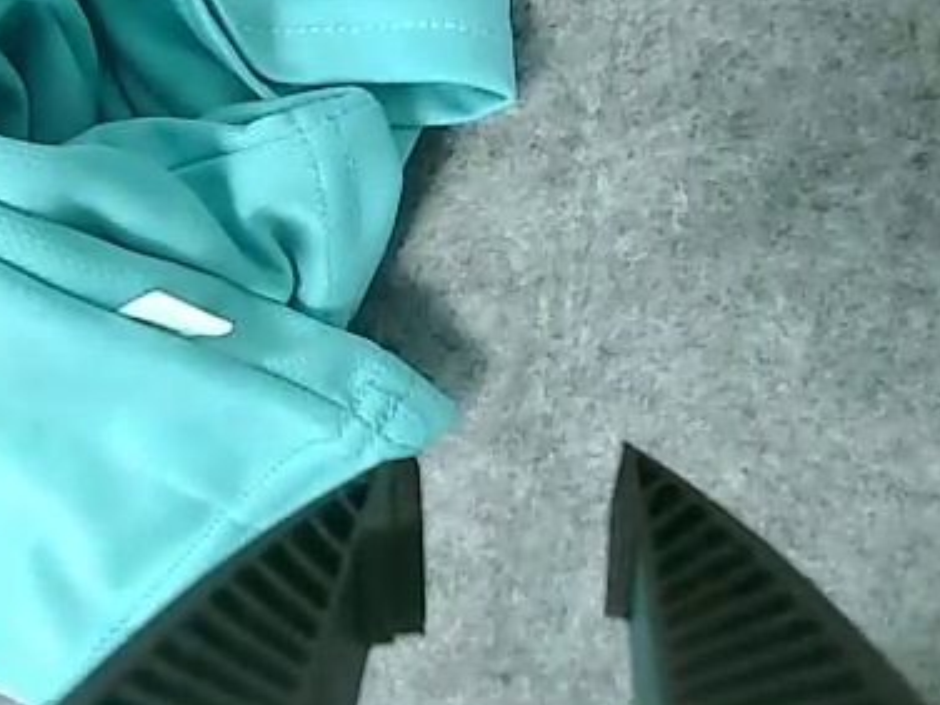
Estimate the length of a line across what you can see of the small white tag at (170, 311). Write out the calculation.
Actual size ≈ 1.6 cm
Edge pixels: (134, 300), (229, 331)
Size in pixels = √((229 - 134)² + (331 - 300)²) = 100 px
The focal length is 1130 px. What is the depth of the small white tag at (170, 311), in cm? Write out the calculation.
Depth = focal length × actual size / size in pixels = 1130 × 1.6 / 100 = 18.1 cm
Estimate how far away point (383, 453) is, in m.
0.21
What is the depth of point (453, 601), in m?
0.24
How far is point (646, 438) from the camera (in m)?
0.23
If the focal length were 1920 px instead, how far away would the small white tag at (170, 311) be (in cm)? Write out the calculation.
Depth = focal length × actual size / size in pixels = 1920 × 1.6 / 100 = 30.7 cm
